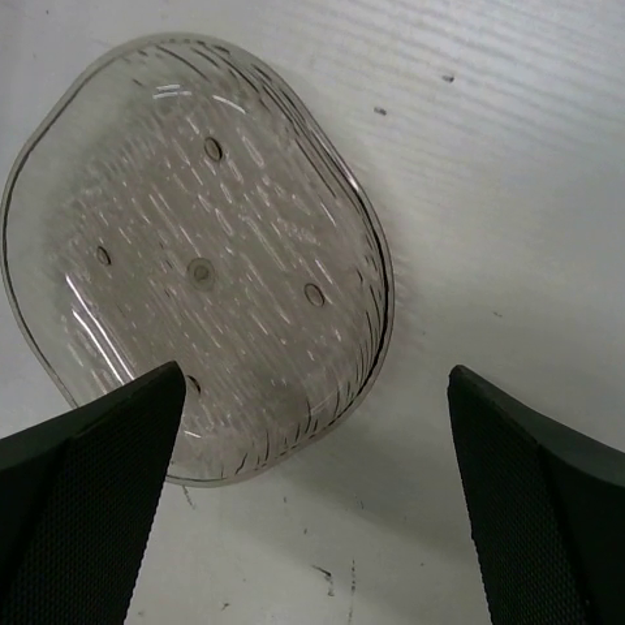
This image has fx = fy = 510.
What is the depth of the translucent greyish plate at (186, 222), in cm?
19.5
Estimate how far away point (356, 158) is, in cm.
16.5
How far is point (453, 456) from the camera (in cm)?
17.7
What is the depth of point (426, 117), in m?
0.156
